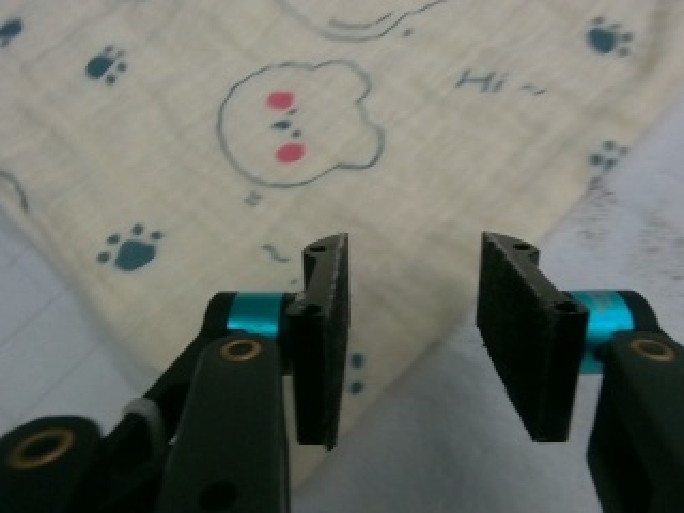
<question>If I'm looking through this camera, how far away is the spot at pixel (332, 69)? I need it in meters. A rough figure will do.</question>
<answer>I'd say 0.19 m.</answer>
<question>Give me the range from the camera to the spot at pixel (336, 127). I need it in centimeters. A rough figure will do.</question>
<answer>Close to 18 cm.</answer>
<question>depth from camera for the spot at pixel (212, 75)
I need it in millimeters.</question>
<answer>197 mm or so.</answer>
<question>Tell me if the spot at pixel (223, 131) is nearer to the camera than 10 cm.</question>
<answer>no</answer>
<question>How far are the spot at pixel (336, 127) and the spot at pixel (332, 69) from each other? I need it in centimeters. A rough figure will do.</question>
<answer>The distance is about 3 cm.</answer>
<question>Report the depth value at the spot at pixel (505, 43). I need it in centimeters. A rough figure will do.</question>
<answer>Estimated at 19 cm.</answer>
